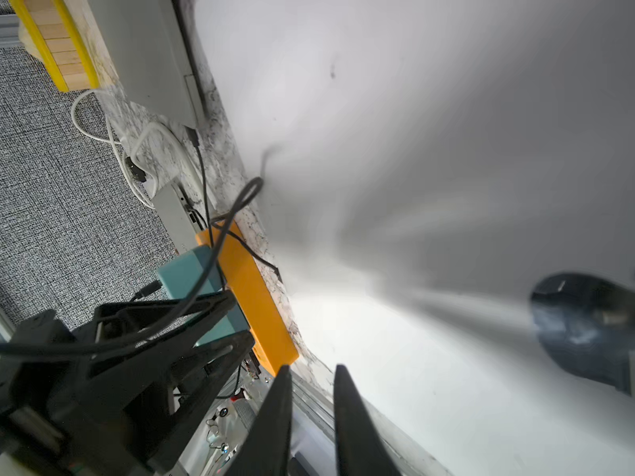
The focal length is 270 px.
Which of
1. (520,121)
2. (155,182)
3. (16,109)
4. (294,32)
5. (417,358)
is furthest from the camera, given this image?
(16,109)

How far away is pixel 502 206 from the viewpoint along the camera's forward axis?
61 mm

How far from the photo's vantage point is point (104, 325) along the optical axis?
15.6 centimetres

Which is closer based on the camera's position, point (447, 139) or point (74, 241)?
point (447, 139)

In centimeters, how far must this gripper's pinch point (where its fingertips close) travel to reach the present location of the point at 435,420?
6.1

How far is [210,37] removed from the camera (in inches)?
4.69

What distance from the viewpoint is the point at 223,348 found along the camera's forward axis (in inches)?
6.66

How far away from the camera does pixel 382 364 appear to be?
0.131m

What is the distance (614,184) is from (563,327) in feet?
0.108

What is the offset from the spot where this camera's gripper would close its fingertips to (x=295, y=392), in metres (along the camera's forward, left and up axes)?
(0.285, 0.031, -0.155)

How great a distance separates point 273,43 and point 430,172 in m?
0.068

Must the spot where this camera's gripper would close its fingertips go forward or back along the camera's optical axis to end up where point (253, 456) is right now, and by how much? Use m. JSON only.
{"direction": "back", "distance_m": 0.037}

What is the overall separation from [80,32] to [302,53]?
59.9 centimetres

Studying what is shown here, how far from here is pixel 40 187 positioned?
628 mm

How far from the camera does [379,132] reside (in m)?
0.076

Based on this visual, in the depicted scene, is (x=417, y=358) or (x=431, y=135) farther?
(x=417, y=358)

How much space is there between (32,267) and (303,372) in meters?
0.740

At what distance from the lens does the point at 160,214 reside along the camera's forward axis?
0.550m

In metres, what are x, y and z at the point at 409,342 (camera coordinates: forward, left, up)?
(0.108, -0.037, -0.039)

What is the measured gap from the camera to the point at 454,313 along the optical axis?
0.085 metres

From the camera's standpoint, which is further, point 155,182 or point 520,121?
point 155,182

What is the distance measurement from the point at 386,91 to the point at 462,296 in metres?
0.059

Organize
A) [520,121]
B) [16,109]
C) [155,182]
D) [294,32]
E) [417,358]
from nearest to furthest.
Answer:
[520,121] → [294,32] → [417,358] → [155,182] → [16,109]

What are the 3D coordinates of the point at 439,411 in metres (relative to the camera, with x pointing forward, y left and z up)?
(0.113, -0.050, -0.067)

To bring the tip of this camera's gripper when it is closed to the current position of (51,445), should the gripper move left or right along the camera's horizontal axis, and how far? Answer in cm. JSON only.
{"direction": "left", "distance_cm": 11.1}

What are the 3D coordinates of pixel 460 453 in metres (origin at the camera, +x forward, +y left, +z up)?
(0.115, -0.060, -0.084)

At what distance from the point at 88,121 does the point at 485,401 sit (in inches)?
36.64
